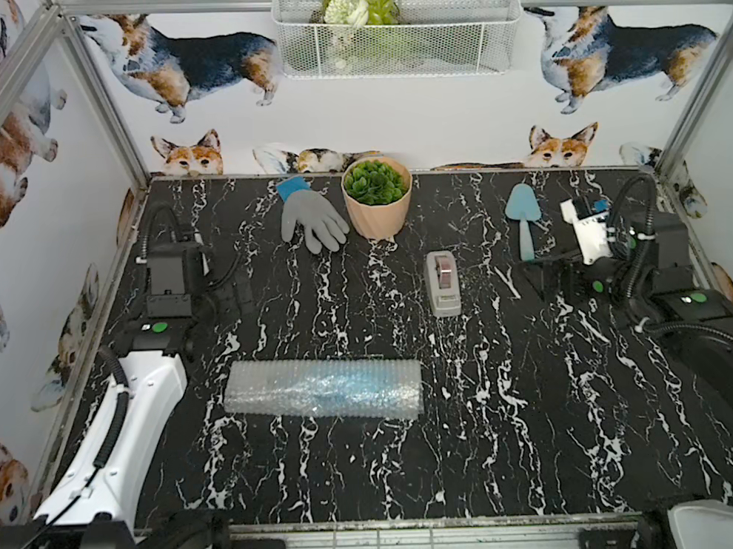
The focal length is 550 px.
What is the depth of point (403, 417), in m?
0.878
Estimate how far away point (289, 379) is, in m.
0.861
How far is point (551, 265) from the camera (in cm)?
73.9
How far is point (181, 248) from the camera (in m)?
0.635
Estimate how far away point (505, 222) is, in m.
1.154
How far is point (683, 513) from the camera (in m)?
0.636
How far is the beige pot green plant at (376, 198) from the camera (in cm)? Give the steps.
Opposite edges: (376, 157), (376, 240)
True size ≈ 16.5 cm
Size in the image = 240 − 157 = 83 px
Depth = focal length × true size ÷ size in the image = 550 × 16.5 ÷ 83 = 109.3 cm
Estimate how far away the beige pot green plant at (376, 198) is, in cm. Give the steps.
Opposite edges: (343, 198), (409, 198)
True size ≈ 12.4 cm
Size in the image = 409 − 343 = 66 px
Depth = focal length × true size ÷ size in the image = 550 × 12.4 ÷ 66 = 103.3 cm
